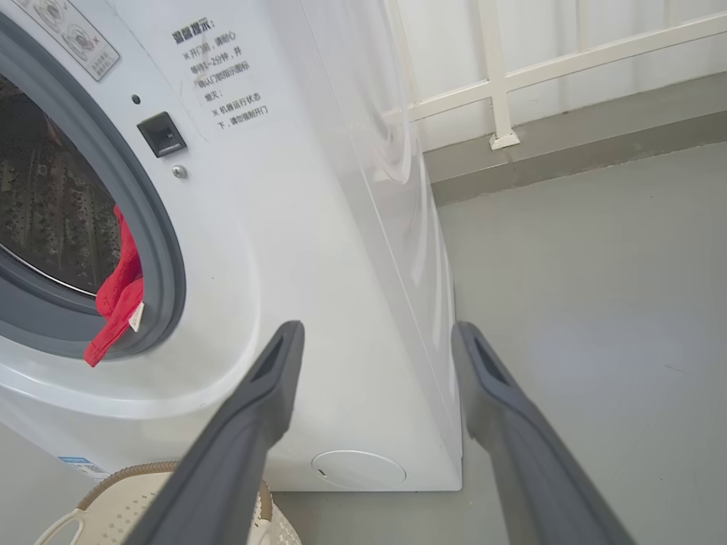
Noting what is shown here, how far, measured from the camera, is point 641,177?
68.1cm

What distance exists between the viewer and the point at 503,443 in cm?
7.1

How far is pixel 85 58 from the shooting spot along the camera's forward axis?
0.585 feet

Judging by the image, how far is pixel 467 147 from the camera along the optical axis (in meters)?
0.86

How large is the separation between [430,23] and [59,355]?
786mm

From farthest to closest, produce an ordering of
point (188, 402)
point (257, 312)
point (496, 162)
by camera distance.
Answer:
point (496, 162) > point (188, 402) > point (257, 312)

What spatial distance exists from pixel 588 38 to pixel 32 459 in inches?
51.60

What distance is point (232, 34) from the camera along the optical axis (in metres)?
0.15

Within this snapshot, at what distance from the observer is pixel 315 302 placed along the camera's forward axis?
23.3 centimetres

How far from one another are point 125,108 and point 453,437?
38.4 cm

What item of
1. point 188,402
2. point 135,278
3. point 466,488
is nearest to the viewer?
point 135,278

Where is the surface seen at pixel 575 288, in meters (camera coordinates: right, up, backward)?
(0.318, -0.024, -0.554)

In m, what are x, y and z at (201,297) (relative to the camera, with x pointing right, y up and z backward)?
(-0.117, -0.018, -0.272)

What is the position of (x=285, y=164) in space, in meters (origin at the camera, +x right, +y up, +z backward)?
(-0.037, 0.052, -0.179)

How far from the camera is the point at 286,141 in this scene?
0.17 m

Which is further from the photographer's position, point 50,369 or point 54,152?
point 54,152

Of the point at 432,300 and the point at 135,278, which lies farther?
the point at 432,300

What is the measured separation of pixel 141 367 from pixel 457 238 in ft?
1.91

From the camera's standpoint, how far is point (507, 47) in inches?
28.55

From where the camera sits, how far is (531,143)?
795mm

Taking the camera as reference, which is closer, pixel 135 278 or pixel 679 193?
pixel 135 278

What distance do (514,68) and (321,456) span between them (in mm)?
790

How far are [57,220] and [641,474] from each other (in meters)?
0.74
